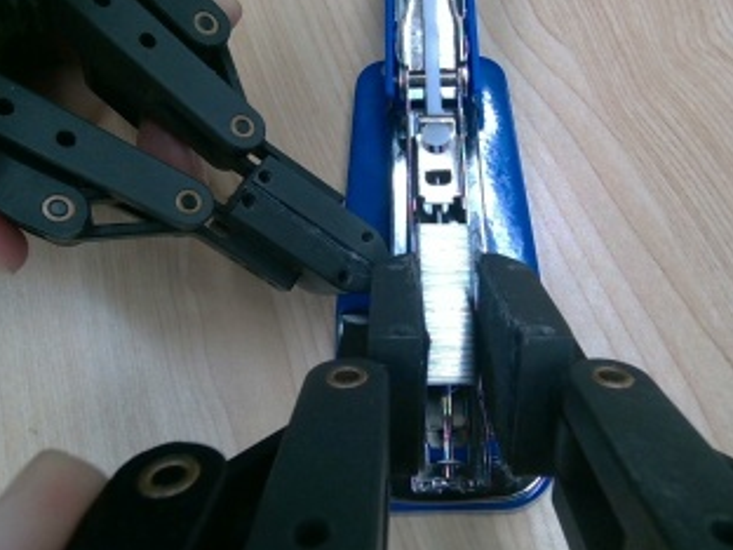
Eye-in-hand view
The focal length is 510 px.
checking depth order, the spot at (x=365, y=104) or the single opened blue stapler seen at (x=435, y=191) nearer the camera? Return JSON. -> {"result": "single opened blue stapler seen at (x=435, y=191)"}
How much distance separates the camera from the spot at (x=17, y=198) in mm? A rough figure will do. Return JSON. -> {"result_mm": 94}
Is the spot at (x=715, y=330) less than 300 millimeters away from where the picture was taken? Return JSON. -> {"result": true}
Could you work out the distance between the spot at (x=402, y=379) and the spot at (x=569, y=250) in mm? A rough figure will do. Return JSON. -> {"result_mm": 96}
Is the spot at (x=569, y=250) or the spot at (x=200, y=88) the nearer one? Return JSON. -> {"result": "spot at (x=200, y=88)"}
